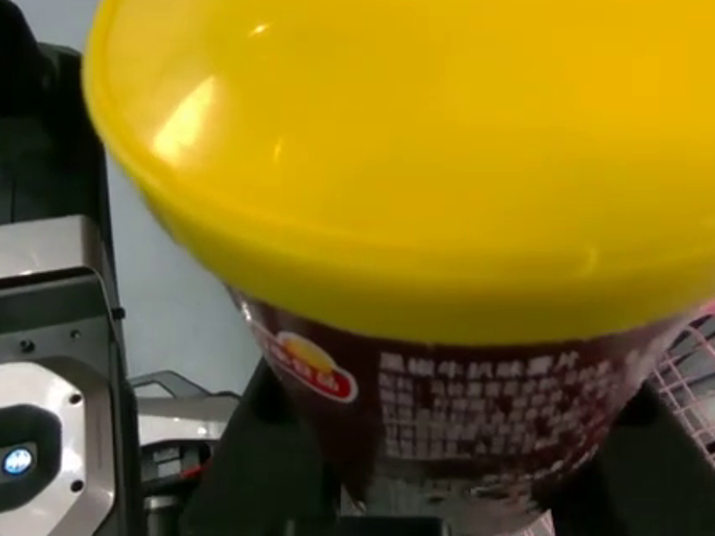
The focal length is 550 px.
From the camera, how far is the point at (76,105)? 20.0 in.
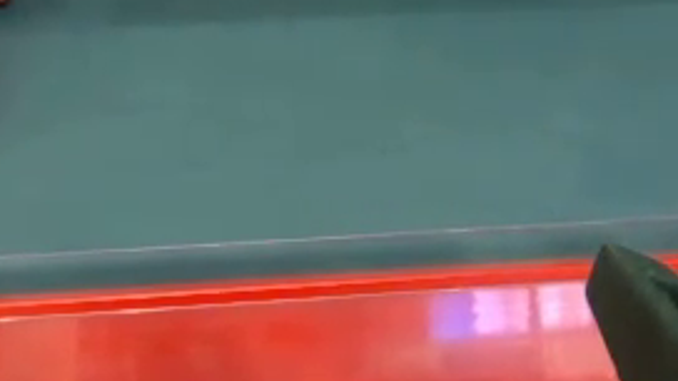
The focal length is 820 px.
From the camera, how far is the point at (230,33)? 11.6 in.
